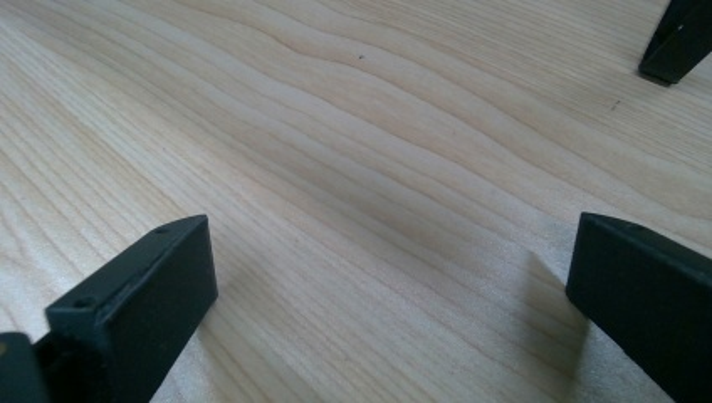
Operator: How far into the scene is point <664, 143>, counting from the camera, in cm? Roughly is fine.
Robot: 10 cm.
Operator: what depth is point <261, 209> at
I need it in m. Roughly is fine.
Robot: 0.09 m.
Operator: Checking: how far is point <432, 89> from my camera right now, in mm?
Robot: 111 mm.
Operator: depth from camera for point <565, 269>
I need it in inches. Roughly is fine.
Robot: 3 in.
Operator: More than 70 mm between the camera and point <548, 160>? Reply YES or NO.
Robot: YES.
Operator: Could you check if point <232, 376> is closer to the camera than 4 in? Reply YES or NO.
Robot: YES.
